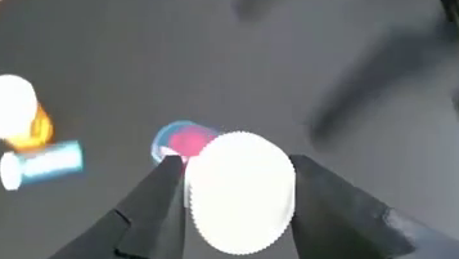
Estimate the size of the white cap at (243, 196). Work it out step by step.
Real size ~ 2.6 cm
Opposite edges: (230, 132), (255, 251)
Size in the image = sqrt((255 - 230)**2 + (251 - 132)**2) = 122 px
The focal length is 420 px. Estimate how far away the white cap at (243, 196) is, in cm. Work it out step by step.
Depth = focal length * real size / size in the image = 420 * 2.6 / 122 = 9.0 cm
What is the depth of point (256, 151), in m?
0.092
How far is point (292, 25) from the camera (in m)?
0.439
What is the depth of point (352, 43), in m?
0.434
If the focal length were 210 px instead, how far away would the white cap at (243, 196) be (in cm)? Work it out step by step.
Depth = focal length * real size / size in the image = 210 * 2.6 / 122 = 4.5 cm
